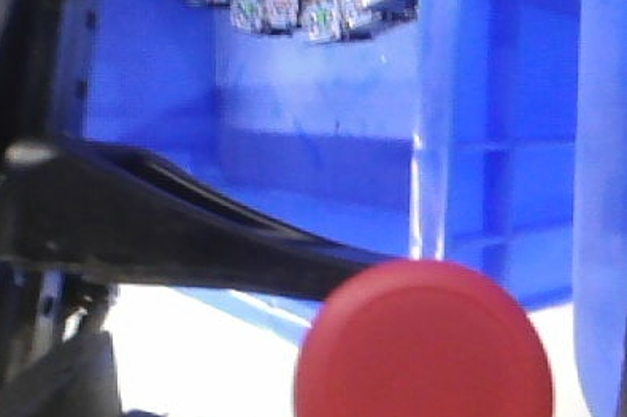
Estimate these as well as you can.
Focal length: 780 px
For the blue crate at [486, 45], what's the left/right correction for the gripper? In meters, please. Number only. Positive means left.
-0.032
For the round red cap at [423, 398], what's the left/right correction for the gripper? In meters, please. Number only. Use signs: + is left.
-0.007
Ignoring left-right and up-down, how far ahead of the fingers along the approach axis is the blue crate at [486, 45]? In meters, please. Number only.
0.099
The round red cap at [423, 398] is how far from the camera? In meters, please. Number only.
0.106
